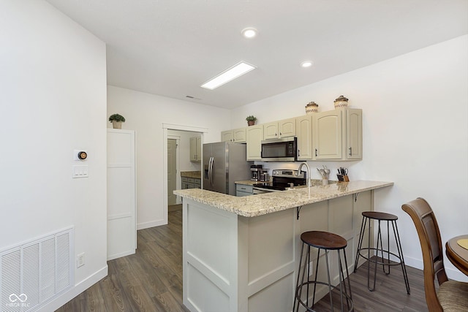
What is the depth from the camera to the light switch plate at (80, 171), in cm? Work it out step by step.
Edge pixels: (72, 171), (88, 171)
Actual span parallel to the image plane: about 16.1 cm
Span in pixels = 88 - 72 = 16 px
Focal length: about 210 px
Depth = focal length * actual span / span in pixels = 210 * 16.1 / 16 = 211.3 cm
